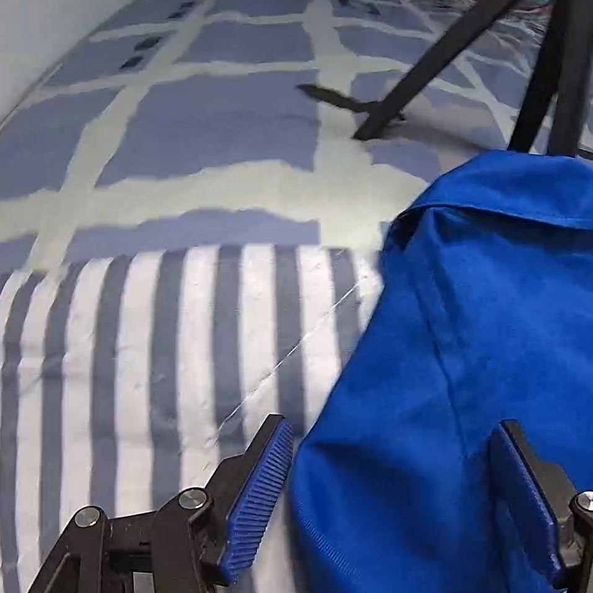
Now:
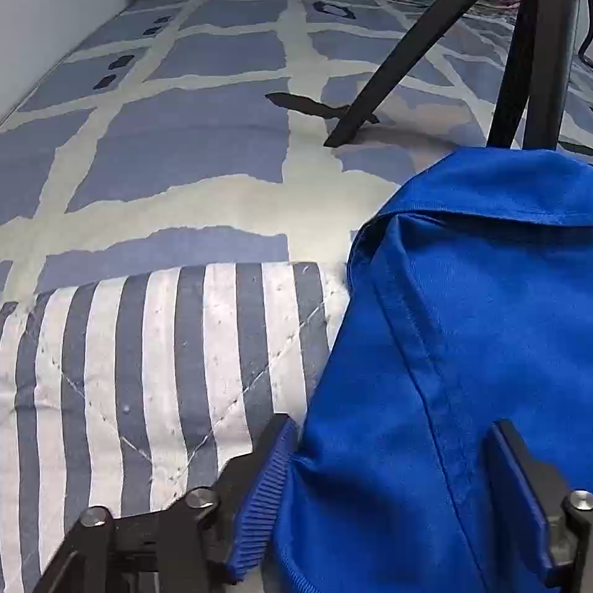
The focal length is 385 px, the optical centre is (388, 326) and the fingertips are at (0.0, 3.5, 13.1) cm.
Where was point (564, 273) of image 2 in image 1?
[577, 273]
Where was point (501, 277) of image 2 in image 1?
[520, 273]
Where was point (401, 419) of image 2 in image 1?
[426, 398]
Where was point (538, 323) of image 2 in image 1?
[552, 318]
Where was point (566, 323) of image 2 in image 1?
[577, 320]
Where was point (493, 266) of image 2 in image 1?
[513, 262]
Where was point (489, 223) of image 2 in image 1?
[511, 222]
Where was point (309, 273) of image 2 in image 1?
[342, 258]
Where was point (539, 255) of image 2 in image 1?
[554, 255]
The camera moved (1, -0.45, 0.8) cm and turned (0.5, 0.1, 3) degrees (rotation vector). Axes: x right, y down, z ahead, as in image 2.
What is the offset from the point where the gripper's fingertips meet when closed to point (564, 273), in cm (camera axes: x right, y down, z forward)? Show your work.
In image 1: (577, 273)
Lens distortion: too large to triangulate
Depth by eye ≈ 15.4 cm
Right of the camera ≈ 7.6 cm
Down from the camera ≈ -2.3 cm
Offset = (right, down, depth) − fingertips = (7.6, -2.3, 15.4) − (0.0, 3.5, 13.1) = (7.6, -5.8, 2.3) cm
Between the fingers? no
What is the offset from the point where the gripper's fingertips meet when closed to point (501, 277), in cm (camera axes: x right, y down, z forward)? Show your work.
In image 1: (520, 273)
Lens distortion: too large to triangulate
Depth by eye ≈ 14.4 cm
Right of the camera ≈ 4.4 cm
Down from the camera ≈ -1.9 cm
Offset = (right, down, depth) − fingertips = (4.4, -1.9, 14.4) − (0.0, 3.5, 13.1) = (4.4, -5.4, 1.3) cm
Between the fingers? no
